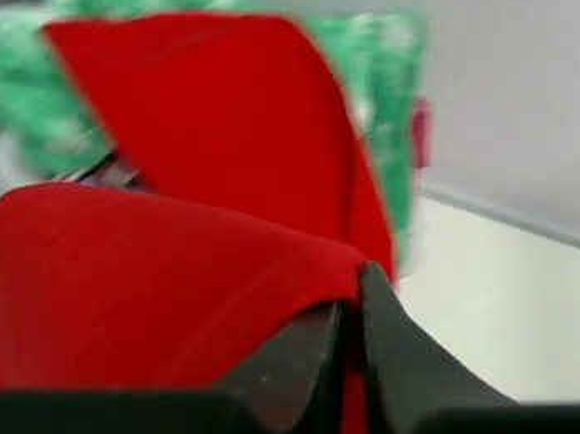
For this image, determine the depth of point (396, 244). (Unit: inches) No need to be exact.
Maybe 21 inches.

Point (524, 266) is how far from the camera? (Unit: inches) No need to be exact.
Somewhere near 29 inches.

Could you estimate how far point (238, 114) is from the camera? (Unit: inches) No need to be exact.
Roughly 20 inches from the viewpoint.

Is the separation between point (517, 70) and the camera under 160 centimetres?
yes

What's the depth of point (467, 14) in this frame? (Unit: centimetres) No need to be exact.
Estimated at 63 centimetres.

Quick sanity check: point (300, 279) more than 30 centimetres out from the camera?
no

